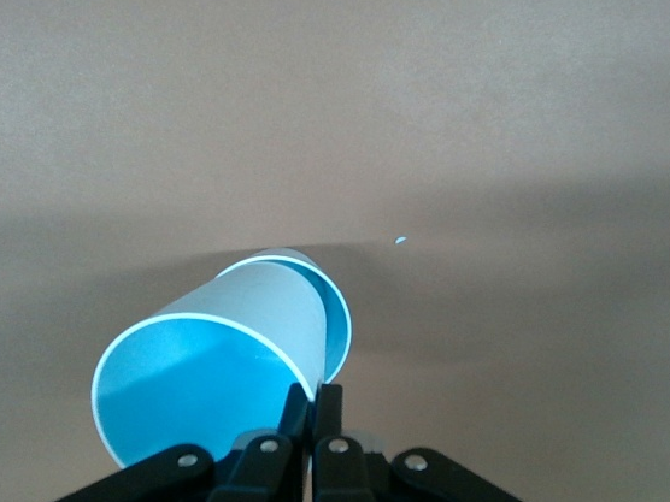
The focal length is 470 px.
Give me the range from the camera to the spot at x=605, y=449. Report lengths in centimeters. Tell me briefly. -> Relative to the camera, the spot at x=605, y=449 sits at a depth of 35.4 centimeters.
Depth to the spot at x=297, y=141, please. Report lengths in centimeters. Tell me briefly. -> Along the camera's viewing axis, the spot at x=297, y=141 is 28.7 centimeters out.
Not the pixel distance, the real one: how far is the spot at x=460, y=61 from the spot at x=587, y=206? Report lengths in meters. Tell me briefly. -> The straight-line distance between the spot at x=460, y=61 and the spot at x=587, y=206 is 0.129 meters.
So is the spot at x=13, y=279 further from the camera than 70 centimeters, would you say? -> Nope
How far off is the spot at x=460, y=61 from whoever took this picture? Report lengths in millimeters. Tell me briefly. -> The spot at x=460, y=61 lies at roughly 284 millimeters from the camera.
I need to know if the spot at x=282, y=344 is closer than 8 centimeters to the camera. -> Nope
